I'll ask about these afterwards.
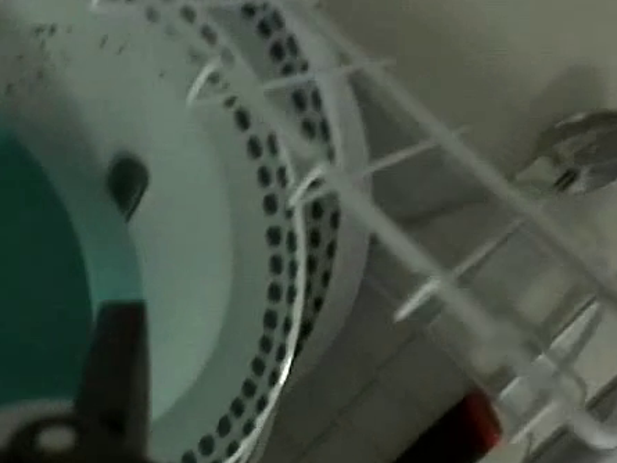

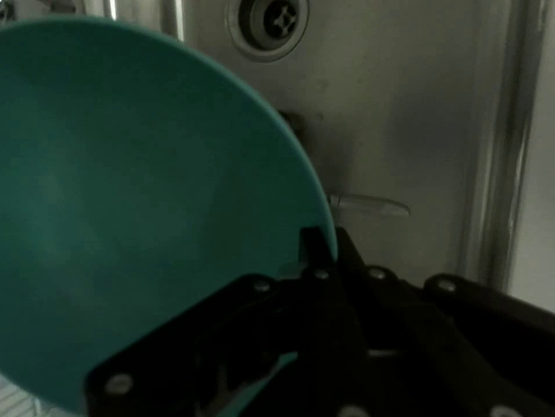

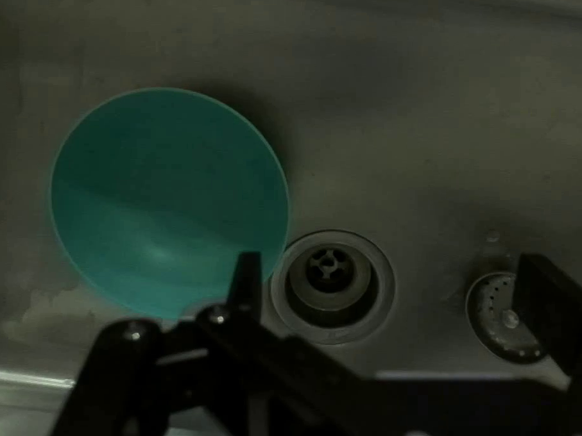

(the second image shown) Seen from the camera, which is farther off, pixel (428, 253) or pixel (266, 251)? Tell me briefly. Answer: Pixel (428, 253), I'd say.
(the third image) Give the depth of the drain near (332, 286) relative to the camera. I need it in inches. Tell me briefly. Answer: 17.6 inches.
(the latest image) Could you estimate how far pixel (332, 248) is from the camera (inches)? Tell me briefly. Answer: Around 16.7 inches.
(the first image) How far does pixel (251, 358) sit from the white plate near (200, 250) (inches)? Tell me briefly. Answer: About 2.0 inches apart.
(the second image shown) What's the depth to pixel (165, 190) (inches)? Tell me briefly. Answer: 8.2 inches from the camera.
